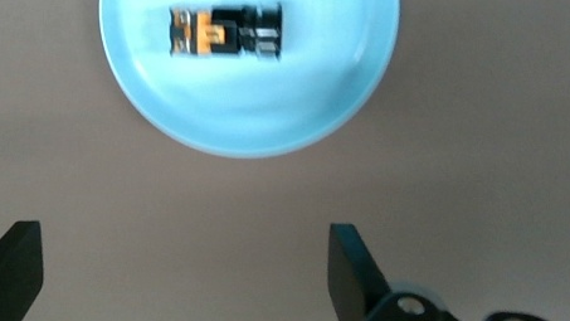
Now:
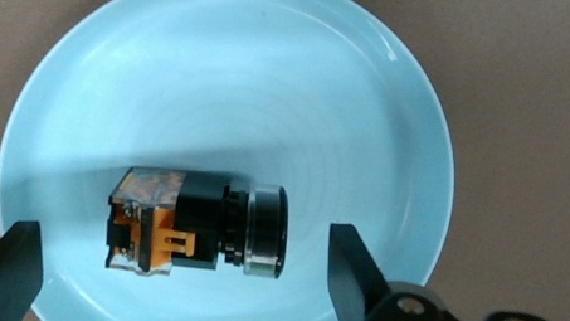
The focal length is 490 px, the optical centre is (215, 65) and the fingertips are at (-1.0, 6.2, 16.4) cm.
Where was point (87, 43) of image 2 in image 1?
out of view
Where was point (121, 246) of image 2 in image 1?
[179, 39]
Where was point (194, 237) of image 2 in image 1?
[223, 30]
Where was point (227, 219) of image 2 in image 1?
[243, 20]
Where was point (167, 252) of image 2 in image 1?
[208, 42]
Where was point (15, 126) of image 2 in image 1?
out of view
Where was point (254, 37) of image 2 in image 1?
out of view
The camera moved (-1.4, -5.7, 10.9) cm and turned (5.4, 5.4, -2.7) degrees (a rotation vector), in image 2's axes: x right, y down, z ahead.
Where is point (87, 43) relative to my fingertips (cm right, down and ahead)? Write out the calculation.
In image 1: out of view, so can't triangulate
Depth ≈ 19.4 cm
Right of the camera = (x - centre x) × depth / focal length = (87 - 215) × 19.4 / 490 = -5.1 cm
Down from the camera = (y - centre y) × depth / focal length = (43 - 65) × 19.4 / 490 = -0.9 cm
Offset = (right, down, depth) - fingertips = (-5.1, -0.9, 19.4) - (-1.0, 6.2, 16.4) = (-4.1, -7.1, 3.0) cm
Between the fingers? no
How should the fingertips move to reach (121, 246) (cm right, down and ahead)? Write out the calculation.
In image 1: (179, 39)
Lens distortion: small
Without the rotation = (179, 39) rotated by (-5.4, -5.4, 2.7) degrees = (132, 82)
Shift in y = 82 - 246 = -164 px
Pixels from centre = 82 - 65 = 17 px
Depth = (focal length × move down - pixels from centre × move ahead) / shift = (490 × (-5.7) - 17 × 10.9) / (-164) = (-2793 - 185.3) / (-164) = -2978.3 / (-164) = 18.2 cm
Right of the camera = (x - centre x) × depth / focal length = (121 - 215) × 18.2 / 490 = -3.5 cm
Down from the camera = (y - centre y) × depth / focal length = (246 - 65) × 18.2 / 490 = 6.7 cm
Offset = (right, down, depth) - fingertips = (-3.5, 6.7, 18.2) - (-1.0, 6.2, 16.4) = (-2.5, 0.5, 1.8) cm
Between the fingers? no
